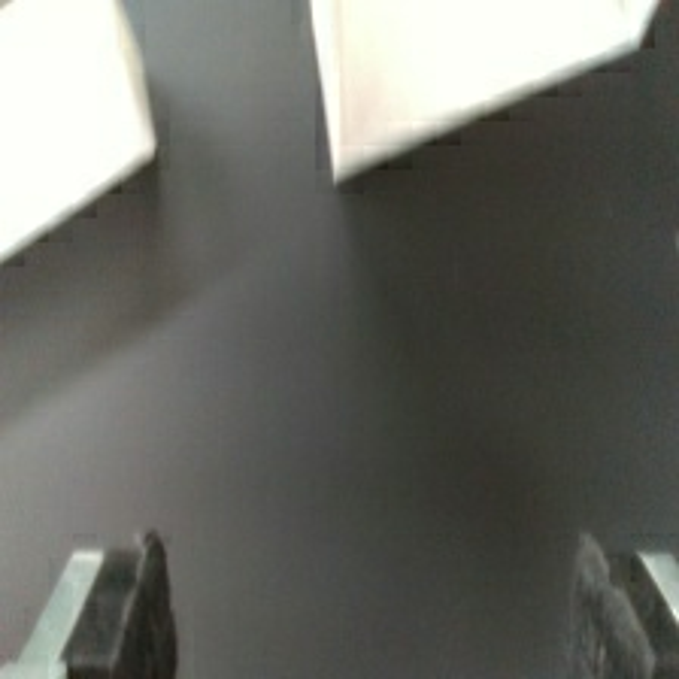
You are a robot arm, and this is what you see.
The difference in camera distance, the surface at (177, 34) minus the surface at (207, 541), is 35 millimetres.
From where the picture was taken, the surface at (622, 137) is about 153 millimetres away.
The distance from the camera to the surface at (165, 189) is 159 millimetres.
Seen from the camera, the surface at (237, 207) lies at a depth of 156 millimetres.
